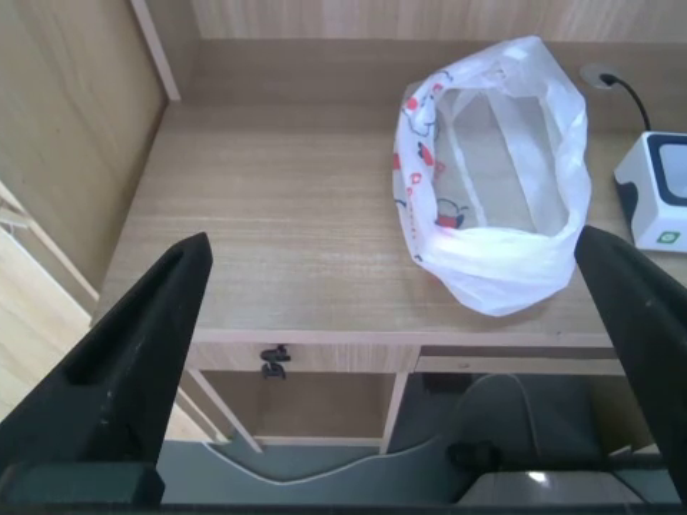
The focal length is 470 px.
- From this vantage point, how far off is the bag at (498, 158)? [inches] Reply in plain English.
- Roughly 21.5 in.
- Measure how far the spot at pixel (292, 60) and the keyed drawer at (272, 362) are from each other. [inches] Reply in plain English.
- Just about 16.4 in.
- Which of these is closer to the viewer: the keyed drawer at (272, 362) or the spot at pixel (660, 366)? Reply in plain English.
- Closer: the spot at pixel (660, 366)
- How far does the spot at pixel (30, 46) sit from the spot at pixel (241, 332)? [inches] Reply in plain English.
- 11.3 in or so.
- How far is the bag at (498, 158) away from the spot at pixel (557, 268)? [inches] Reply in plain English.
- Around 7.5 in.
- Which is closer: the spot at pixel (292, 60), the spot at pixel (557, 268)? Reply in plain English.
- The nearer one is the spot at pixel (557, 268).
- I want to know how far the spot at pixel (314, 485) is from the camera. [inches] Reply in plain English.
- Maybe 38.9 in.
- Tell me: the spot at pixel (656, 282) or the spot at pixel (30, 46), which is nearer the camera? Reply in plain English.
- The spot at pixel (656, 282) is closer.
